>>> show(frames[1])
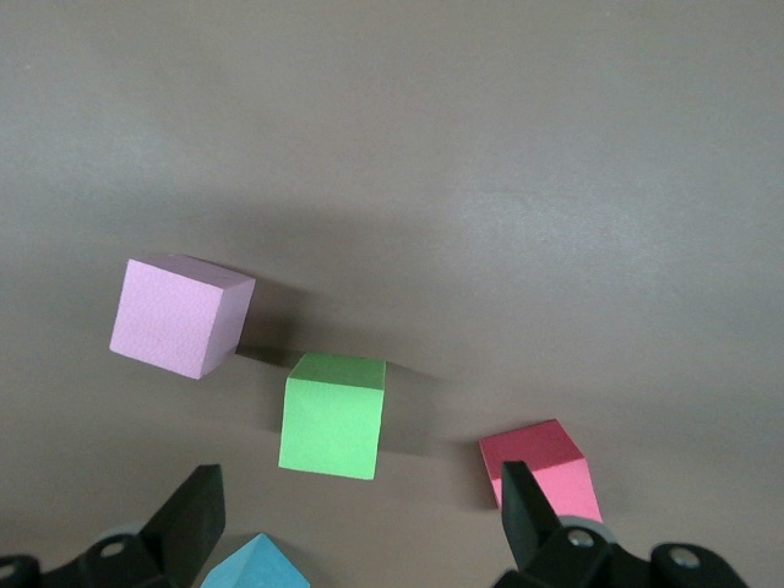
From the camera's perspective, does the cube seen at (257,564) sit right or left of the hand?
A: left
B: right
A

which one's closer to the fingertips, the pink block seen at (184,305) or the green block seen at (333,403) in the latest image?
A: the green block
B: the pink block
A

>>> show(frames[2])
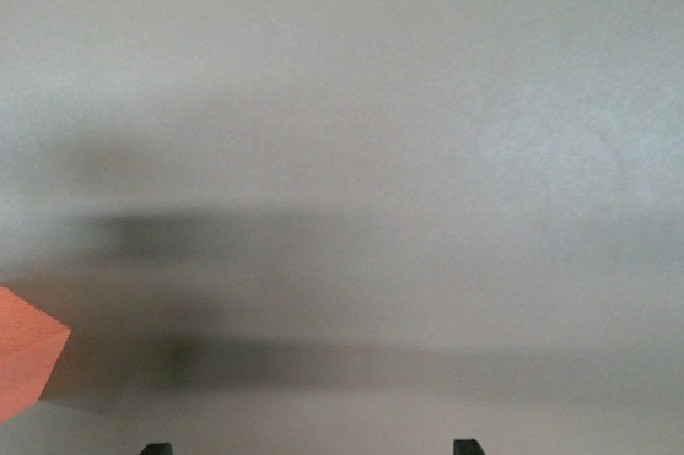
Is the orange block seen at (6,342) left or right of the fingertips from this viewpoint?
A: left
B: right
A

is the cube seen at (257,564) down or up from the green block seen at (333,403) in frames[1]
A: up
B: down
B

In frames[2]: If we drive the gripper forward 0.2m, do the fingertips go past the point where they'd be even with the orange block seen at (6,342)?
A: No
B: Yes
B

